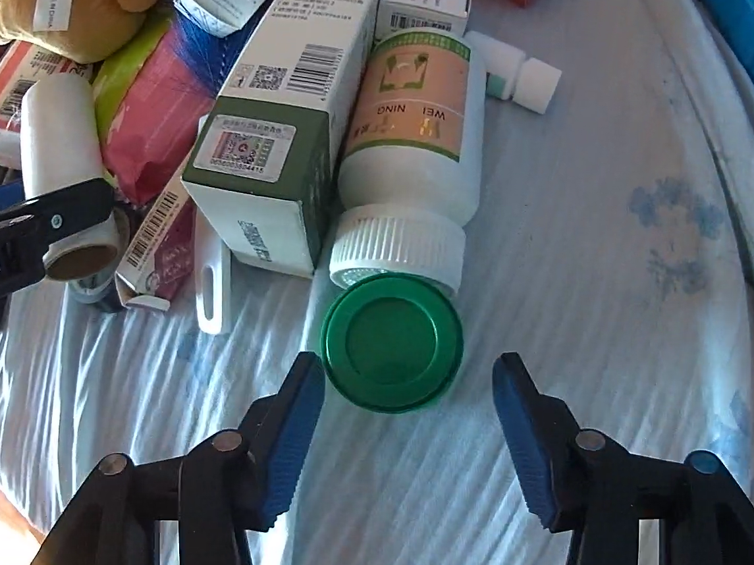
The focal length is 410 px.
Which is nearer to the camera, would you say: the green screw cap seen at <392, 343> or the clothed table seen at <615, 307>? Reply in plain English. Going with the green screw cap.
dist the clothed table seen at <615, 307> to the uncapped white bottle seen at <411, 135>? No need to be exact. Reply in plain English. It's about 4 inches.
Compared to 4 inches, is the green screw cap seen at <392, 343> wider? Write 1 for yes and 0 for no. 0
